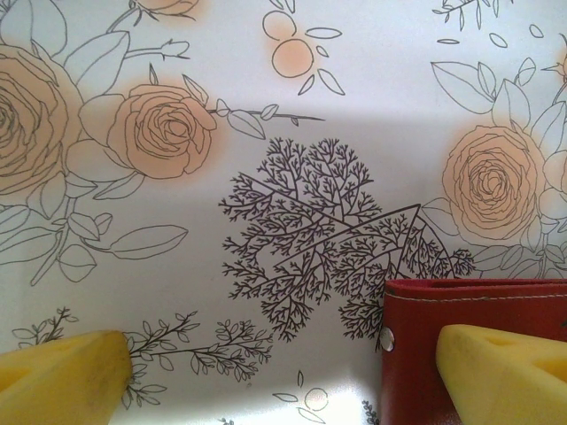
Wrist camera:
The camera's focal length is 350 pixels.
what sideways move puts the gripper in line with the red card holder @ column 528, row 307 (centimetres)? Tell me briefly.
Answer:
Around 6.8 cm to the right.
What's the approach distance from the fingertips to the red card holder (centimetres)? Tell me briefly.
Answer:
The red card holder is 0.8 cm ahead.
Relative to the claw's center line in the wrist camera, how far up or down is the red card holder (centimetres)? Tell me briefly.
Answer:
0.4 cm up in the tool frame.
